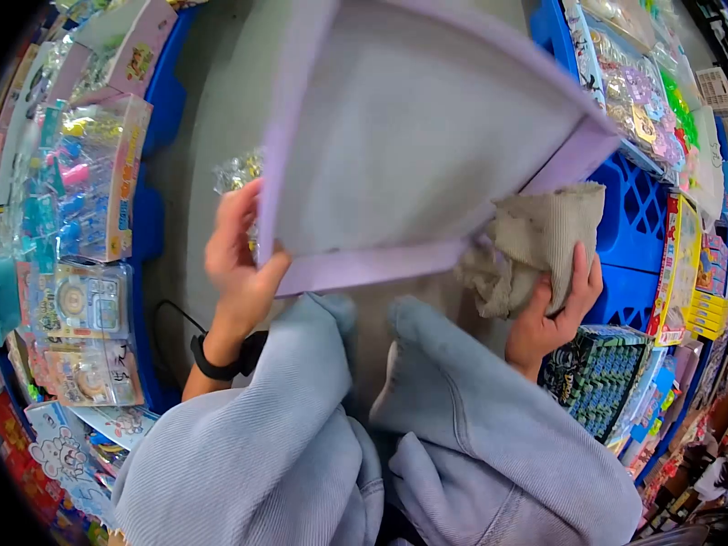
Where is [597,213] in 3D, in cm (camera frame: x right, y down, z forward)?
(18.6, -4.8, 16.3)

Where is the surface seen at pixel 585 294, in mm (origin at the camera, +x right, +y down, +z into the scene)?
(182, 19, 178)

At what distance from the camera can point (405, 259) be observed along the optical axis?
35.2 centimetres

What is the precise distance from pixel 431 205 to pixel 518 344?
16.7cm

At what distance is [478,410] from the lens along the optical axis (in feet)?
0.66

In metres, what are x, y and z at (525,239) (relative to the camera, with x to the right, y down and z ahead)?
(0.139, -0.029, 0.213)

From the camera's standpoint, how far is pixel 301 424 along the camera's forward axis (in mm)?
122

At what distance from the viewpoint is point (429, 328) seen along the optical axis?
0.28 m

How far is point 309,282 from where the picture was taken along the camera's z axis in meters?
0.29

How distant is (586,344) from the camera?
0.26m

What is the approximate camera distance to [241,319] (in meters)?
0.23

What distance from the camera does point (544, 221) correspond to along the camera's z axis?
18.4cm

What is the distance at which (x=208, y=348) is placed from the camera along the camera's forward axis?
25.3 centimetres
